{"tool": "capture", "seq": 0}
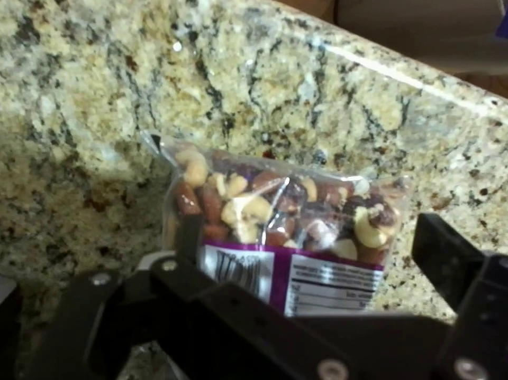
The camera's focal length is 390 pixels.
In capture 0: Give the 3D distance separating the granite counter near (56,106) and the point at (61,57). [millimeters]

25 millimetres

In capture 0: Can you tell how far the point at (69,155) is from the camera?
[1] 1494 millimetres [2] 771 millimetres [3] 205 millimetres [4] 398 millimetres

[3] 205 millimetres

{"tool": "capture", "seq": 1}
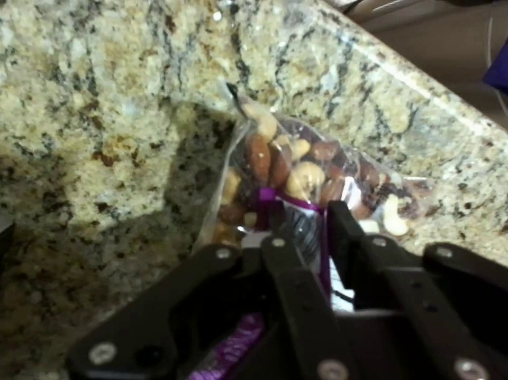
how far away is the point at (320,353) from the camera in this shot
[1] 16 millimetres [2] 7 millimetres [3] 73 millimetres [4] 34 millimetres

[3] 73 millimetres

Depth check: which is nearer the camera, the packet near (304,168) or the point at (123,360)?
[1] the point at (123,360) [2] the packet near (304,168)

[1] the point at (123,360)

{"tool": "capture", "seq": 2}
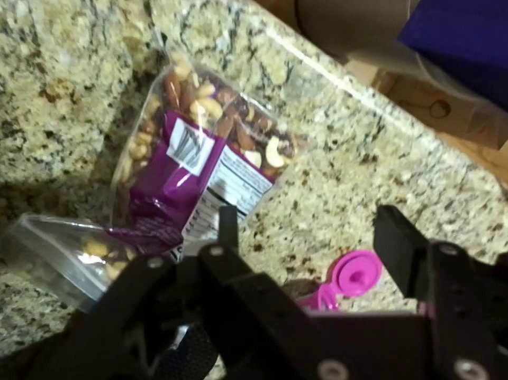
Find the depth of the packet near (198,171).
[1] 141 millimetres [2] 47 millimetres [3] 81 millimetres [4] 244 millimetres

[4] 244 millimetres

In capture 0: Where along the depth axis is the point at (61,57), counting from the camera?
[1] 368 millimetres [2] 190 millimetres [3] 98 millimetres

[2] 190 millimetres

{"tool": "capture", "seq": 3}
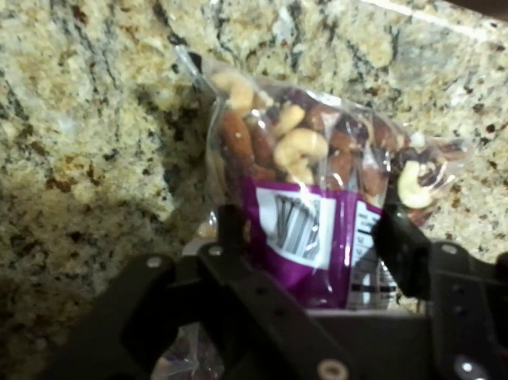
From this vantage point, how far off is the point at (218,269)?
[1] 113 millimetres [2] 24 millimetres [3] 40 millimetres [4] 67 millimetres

[1] 113 millimetres

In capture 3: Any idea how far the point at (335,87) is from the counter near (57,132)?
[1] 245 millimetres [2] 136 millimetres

[2] 136 millimetres

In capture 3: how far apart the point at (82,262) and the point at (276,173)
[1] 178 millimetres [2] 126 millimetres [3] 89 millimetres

[2] 126 millimetres

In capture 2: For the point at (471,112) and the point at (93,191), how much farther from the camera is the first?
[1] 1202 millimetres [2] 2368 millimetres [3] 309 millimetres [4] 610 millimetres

[4] 610 millimetres

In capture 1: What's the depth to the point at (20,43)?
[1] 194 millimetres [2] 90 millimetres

[1] 194 millimetres

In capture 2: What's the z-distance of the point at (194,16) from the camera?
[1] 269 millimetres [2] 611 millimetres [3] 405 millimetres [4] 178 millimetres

[1] 269 millimetres

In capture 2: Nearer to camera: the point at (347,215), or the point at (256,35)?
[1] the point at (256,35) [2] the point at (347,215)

[1] the point at (256,35)

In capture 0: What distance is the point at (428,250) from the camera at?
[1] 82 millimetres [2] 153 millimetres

[2] 153 millimetres

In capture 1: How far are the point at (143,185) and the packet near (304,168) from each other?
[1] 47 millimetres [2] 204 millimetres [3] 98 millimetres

[3] 98 millimetres

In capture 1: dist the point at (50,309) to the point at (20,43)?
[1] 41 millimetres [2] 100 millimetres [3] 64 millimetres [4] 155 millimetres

[4] 155 millimetres

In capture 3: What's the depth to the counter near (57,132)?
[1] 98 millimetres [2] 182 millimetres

[2] 182 millimetres

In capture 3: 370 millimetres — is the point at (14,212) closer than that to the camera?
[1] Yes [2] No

[1] Yes

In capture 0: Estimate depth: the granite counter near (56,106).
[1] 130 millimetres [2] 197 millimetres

[2] 197 millimetres

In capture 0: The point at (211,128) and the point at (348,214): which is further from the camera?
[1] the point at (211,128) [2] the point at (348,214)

[1] the point at (211,128)

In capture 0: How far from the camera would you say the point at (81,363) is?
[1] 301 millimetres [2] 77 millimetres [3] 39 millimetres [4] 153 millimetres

[2] 77 millimetres

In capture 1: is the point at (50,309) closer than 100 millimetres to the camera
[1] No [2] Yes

[1] No

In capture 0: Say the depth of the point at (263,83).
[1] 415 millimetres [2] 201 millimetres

[2] 201 millimetres

